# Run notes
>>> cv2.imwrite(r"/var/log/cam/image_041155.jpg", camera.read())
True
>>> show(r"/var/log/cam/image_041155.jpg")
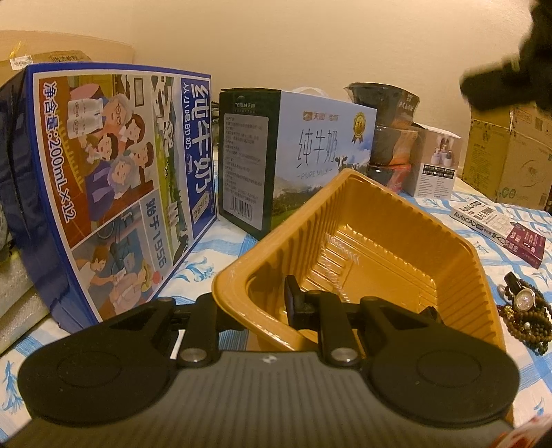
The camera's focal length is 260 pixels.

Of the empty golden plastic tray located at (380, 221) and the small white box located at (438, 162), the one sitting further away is the small white box.
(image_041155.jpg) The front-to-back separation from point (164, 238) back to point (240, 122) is 7 cm.
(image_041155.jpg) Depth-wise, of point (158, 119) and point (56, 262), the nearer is point (56, 262).
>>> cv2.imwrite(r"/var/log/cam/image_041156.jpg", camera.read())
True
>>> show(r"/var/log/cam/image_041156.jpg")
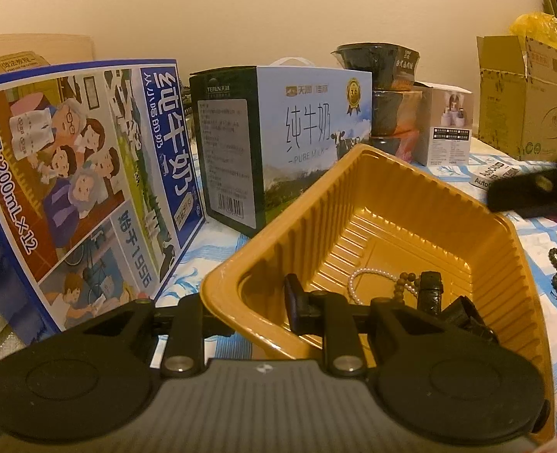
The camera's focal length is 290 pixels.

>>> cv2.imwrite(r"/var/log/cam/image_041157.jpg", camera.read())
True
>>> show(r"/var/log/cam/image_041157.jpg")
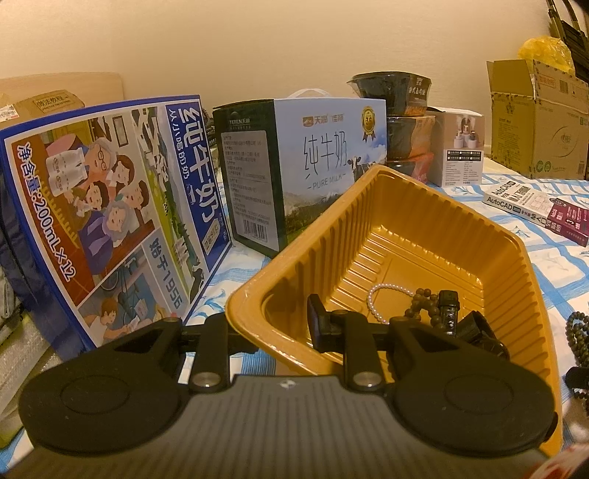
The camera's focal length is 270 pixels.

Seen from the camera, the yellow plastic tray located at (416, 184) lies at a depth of 29 cm.
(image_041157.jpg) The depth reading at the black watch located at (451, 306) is 18 cm.
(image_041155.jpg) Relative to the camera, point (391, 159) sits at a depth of 51 cm.
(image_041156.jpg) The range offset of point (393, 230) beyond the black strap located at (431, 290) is 10 cm.
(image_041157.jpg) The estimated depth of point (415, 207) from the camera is 29 cm.
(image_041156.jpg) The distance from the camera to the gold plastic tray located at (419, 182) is 29 cm.
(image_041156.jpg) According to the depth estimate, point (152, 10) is 87 cm from the camera.
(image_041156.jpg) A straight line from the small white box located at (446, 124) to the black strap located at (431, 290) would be 50 cm long.
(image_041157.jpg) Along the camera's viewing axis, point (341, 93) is 105 cm out.
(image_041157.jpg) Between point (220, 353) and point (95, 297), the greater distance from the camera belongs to point (95, 297).
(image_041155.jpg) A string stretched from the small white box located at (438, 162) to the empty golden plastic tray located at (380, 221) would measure 40 cm.
